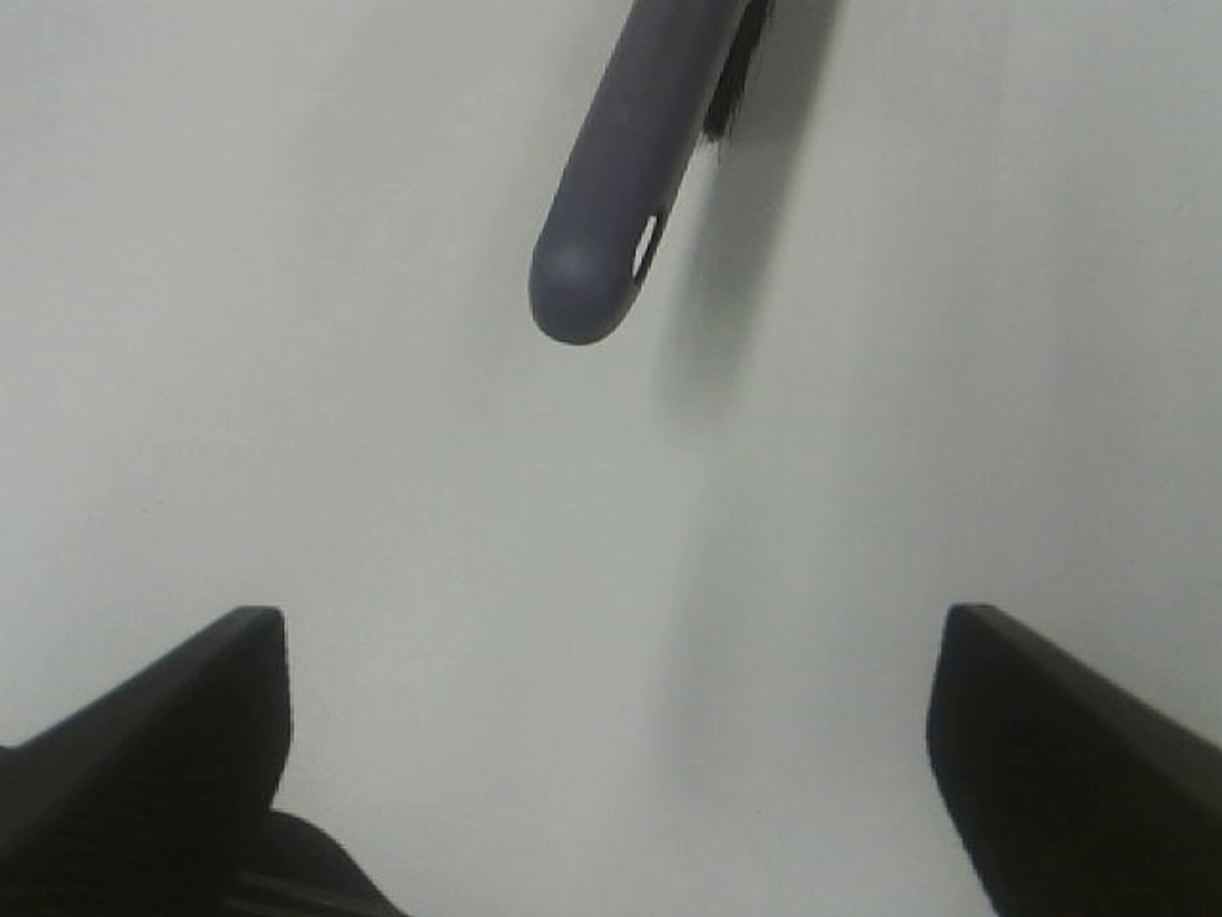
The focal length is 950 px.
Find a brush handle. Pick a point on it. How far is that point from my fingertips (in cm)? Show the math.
Where the fingertips would meet: pixel (613, 673), depth ≈ 12.0 cm
Brush handle: pixel (621, 180), depth ≈ 23.5 cm
Ahead = object depth − fingertip depth = 23.5 − 12.0 = 11.5 cm
Right of the fingertips ≈ 0.2 cm
Down from the fingertips ≈ -9.1 cm
Total distance = √(ahead² + right² + down²) = √(11.5² + 0.2² + (-9.1)²) = 14.7 cm
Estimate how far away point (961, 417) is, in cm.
35.6
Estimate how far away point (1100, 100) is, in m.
0.389
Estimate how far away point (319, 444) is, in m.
0.352
